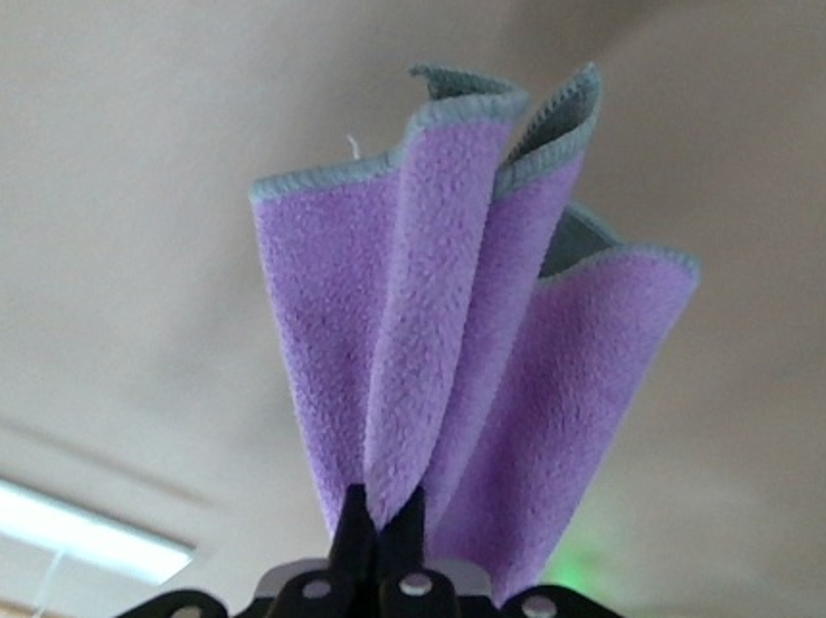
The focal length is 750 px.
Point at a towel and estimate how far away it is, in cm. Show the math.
Pixel: (472, 332)
Edges: (289, 373), (696, 278)
Size in pixels = √((696 - 289)² + (373 - 278)²) = 418 px
Real size ≈ 9.1 cm
Depth = focal length × real size / size in pixels = 750 × 9.1 / 418 = 16.3 cm
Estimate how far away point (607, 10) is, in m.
0.31
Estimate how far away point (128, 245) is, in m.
0.45
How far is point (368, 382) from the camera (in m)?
0.16
